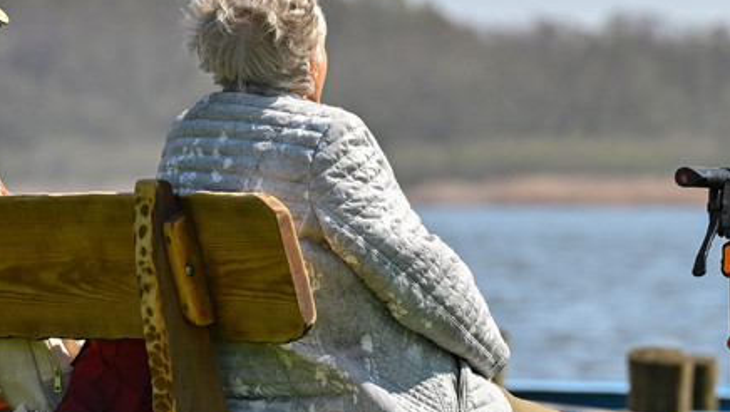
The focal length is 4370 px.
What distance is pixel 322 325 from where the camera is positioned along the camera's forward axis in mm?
8436

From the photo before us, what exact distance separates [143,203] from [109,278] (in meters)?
0.31

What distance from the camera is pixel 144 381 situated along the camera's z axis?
28.9 ft

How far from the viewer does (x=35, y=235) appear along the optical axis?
8458mm

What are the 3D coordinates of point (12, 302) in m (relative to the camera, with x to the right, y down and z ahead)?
(-0.69, 0.19, 8.60)

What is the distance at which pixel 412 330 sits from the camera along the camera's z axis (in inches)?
338

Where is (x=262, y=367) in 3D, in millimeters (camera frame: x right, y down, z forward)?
(-199, 312, 8463)

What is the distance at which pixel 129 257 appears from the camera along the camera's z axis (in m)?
8.27

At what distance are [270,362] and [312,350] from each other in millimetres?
102

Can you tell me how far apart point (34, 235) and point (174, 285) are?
42cm

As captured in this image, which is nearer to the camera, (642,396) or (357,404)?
(357,404)

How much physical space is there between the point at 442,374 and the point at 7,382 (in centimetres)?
91

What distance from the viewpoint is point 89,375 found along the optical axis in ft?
29.2

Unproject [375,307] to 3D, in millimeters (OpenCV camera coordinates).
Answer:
(21, 197, 8504)

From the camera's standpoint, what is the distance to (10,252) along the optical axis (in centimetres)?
854

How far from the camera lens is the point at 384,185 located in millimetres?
8541

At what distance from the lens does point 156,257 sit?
8092mm

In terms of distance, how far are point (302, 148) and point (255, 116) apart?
9.0 inches

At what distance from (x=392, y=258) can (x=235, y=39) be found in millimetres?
675
